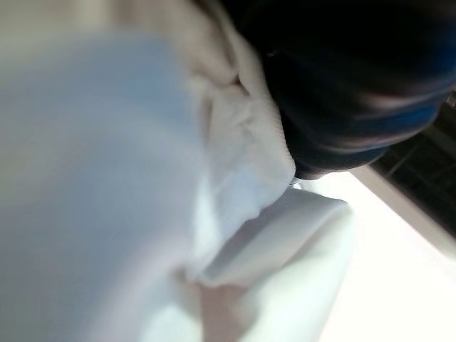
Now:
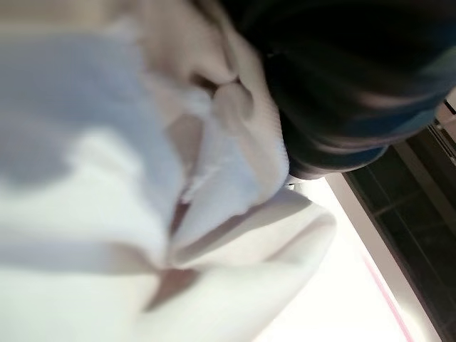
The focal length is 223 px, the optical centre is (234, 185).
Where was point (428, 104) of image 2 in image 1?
on the gripper
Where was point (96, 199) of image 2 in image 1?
out of view
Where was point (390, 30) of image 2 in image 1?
on the gripper
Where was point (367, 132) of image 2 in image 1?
on the gripper
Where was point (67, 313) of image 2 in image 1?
out of view
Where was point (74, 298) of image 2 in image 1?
out of view
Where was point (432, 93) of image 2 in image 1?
on the gripper
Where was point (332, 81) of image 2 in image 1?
on the gripper
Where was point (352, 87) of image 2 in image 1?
on the gripper
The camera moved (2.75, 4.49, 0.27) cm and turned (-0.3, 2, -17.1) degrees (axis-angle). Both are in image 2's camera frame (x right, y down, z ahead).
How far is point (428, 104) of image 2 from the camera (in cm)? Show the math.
Match in image 1: it moves with the camera, so can't triangulate
Estimated depth ~ 5.4 cm
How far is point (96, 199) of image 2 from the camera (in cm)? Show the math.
Match in image 1: out of view, so can't triangulate
Estimated depth ~ 6.2 cm
